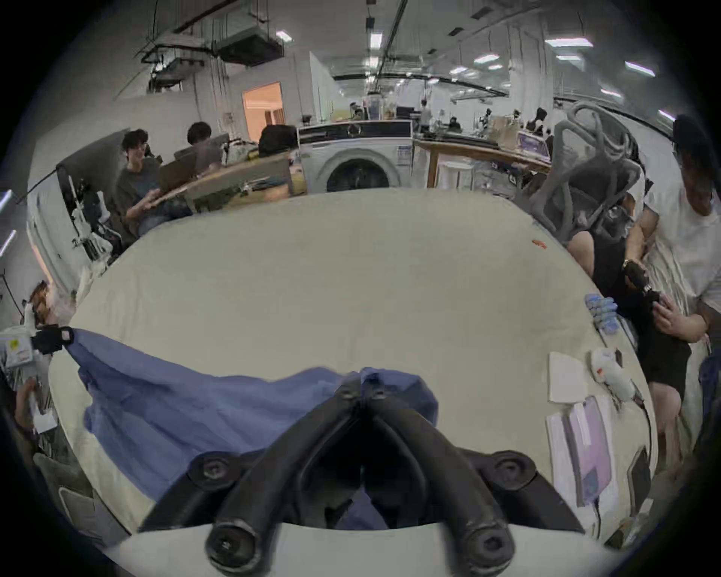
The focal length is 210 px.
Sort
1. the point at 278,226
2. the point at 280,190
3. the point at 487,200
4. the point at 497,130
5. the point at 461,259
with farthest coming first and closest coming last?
the point at 280,190
the point at 497,130
the point at 487,200
the point at 278,226
the point at 461,259

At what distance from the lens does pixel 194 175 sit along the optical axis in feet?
3.295

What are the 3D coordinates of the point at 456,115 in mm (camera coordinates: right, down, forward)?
(3092, -5553, 4904)

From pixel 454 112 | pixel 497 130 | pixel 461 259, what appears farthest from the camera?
pixel 454 112

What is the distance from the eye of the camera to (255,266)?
448 millimetres

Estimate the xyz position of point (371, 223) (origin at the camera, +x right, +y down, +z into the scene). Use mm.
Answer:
(31, -175, 558)

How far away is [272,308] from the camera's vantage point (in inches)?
13.73

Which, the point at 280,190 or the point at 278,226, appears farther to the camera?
the point at 280,190

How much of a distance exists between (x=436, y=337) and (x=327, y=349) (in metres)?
0.155

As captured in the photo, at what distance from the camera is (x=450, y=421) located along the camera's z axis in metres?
0.201

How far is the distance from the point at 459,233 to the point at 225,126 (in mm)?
6314

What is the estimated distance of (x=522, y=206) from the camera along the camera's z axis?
39.66 inches

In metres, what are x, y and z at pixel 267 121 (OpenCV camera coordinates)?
(-2.502, -4.490, 4.228)

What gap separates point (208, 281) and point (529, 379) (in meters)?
0.641

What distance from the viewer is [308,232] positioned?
548mm

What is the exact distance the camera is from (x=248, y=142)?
35.85 inches

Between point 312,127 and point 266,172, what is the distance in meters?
0.356

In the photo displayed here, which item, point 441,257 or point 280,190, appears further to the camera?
point 280,190

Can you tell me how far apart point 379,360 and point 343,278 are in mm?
176

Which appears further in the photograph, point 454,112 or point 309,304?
point 454,112

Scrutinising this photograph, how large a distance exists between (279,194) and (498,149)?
1.411 m

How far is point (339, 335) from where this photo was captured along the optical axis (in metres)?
0.303

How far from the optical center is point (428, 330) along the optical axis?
298 millimetres
